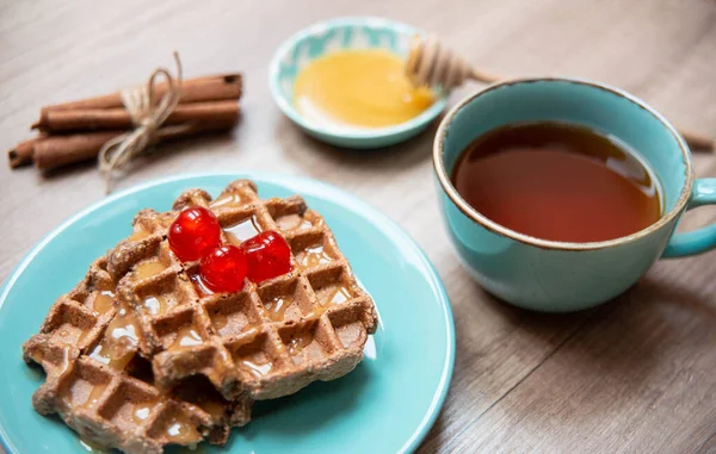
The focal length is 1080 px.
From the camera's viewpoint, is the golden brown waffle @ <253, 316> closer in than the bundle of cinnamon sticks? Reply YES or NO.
YES
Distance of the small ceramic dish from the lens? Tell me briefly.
51.0 cm.
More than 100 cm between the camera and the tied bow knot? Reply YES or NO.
NO
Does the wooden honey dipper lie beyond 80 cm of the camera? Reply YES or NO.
NO
